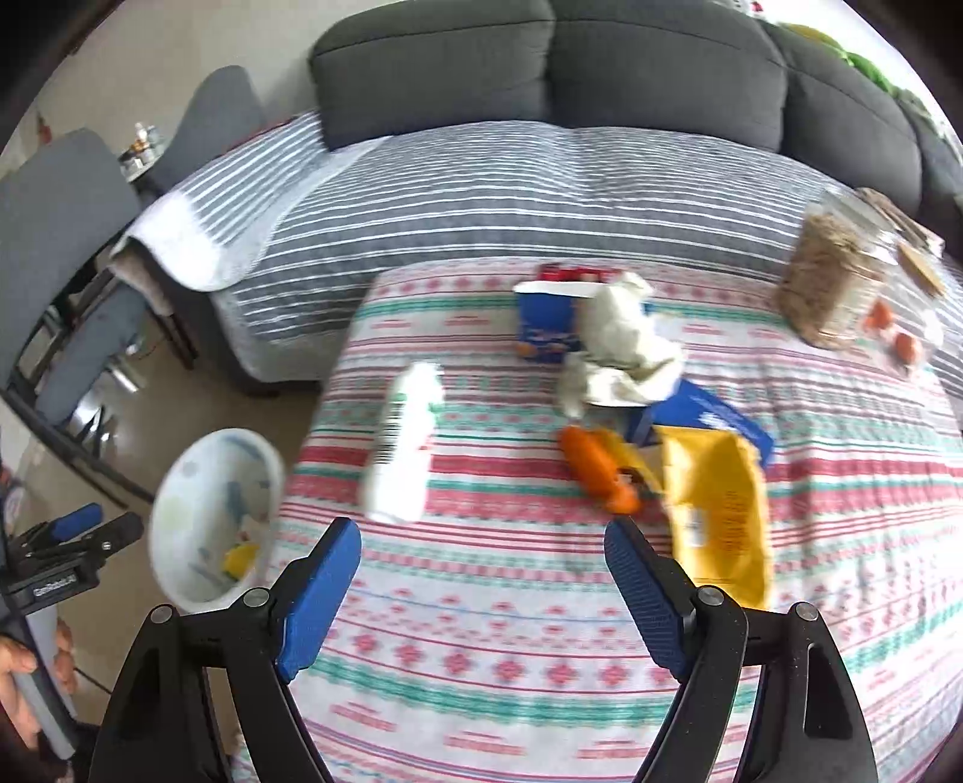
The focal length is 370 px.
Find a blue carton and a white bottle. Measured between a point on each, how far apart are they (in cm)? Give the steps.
Blue carton: pixel (693, 406), depth ≈ 21.9 cm
White bottle: pixel (392, 493), depth ≈ 20.6 cm
Offset across the image ≈ 19.8 cm
Depth offset = 21.9 - 20.6 = 1.3 cm
Distance = √(offset across the image² + depth offset²) = √(19.8² + 1.3²) = 19.8 cm
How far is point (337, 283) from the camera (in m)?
0.429
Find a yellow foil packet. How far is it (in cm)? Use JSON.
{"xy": [714, 485], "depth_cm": 18.4}
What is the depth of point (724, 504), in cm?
17.7
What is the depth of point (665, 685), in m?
0.147
